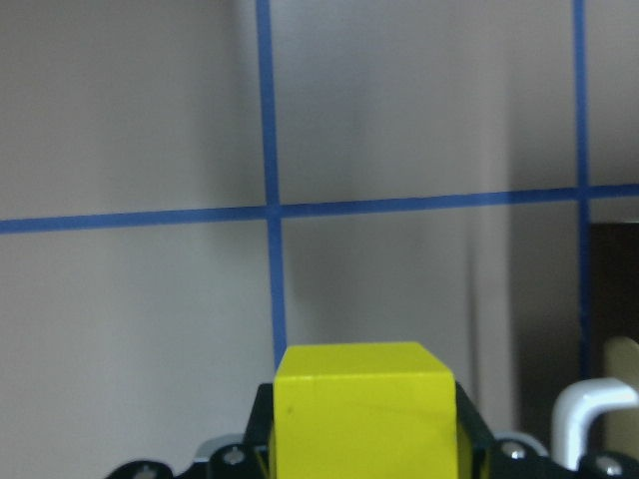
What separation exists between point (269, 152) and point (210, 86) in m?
0.07

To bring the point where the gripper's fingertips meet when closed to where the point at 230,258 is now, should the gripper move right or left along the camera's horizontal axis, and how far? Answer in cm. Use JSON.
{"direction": "left", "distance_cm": 8.9}

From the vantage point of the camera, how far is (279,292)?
0.39 m

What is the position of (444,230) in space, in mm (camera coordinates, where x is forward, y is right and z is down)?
(397, 105, -10)

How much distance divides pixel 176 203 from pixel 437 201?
0.22 meters

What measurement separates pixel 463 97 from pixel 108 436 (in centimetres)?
40.8

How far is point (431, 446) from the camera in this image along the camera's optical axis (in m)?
0.13

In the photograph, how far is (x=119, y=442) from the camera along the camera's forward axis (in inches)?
15.09

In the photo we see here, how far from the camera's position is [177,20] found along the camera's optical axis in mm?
369

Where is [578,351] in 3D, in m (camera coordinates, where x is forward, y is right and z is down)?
(0.409, 0.227, 0.098)

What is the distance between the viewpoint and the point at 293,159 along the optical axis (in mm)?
383

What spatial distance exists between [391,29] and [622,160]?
0.23m

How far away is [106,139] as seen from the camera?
0.37m

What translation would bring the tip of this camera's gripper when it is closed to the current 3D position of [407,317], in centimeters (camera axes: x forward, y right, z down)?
(24.0, 6.2, 0.9)

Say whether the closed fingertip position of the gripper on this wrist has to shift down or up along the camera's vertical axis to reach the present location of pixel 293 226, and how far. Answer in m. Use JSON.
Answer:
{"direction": "up", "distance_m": 0.070}

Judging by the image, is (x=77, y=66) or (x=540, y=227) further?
(x=540, y=227)

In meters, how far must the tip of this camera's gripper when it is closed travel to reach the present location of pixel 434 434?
0.04

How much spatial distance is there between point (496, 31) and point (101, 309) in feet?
1.30

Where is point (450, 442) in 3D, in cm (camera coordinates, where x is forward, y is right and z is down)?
(13.2, 3.7, 5.8)

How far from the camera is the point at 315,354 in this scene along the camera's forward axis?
156 mm

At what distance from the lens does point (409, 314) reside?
400 millimetres

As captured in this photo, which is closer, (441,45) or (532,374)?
(441,45)

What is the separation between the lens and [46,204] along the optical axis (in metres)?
0.37

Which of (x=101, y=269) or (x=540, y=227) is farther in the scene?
(x=540, y=227)

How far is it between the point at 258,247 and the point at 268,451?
269 millimetres
